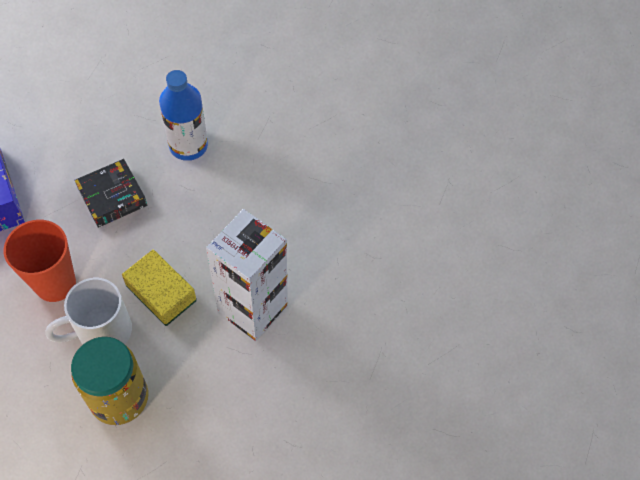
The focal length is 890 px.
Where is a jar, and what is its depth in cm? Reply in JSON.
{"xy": [109, 380], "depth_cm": 110.6}
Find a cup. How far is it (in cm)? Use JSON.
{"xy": [39, 255], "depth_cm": 128.7}
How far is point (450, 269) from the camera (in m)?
1.337
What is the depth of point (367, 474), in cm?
118.7
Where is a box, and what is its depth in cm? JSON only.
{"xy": [249, 273], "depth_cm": 110.0}
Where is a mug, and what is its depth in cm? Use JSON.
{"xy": [93, 311], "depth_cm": 128.5}
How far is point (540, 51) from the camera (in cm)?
154.5
